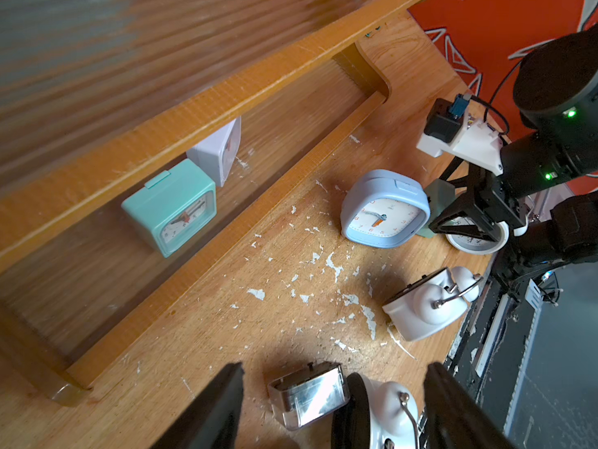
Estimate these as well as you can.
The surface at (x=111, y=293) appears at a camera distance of 25.6 cm.
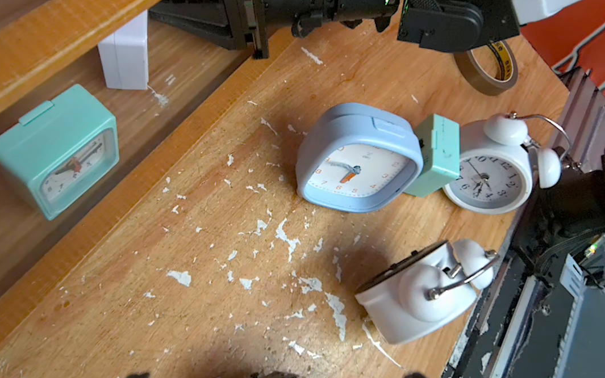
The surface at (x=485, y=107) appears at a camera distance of 52.6 cm.
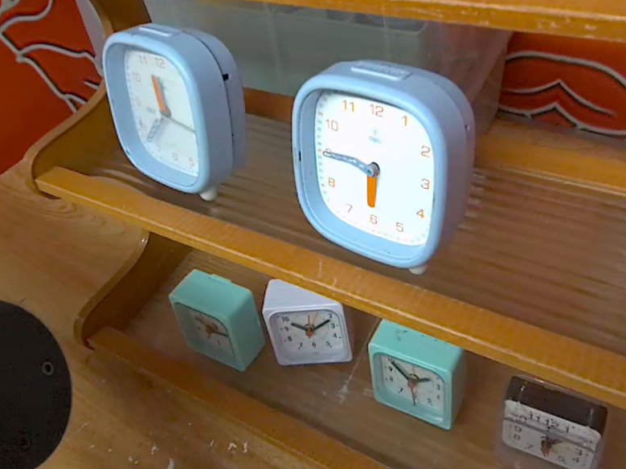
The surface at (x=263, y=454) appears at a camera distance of 41.0 cm.
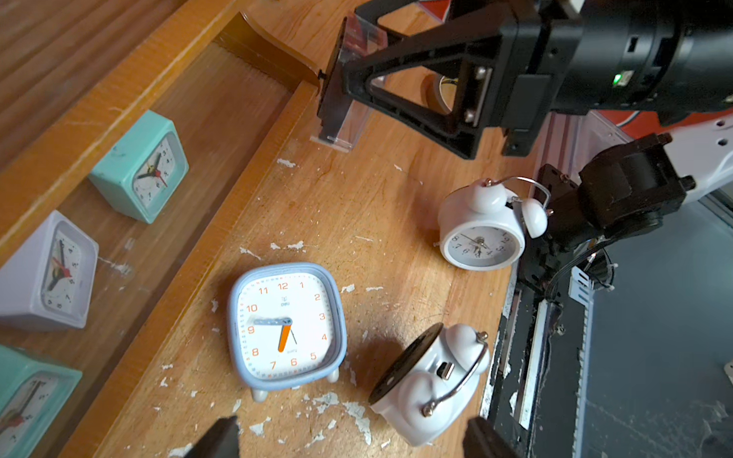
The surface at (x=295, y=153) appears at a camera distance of 36.4 cm.
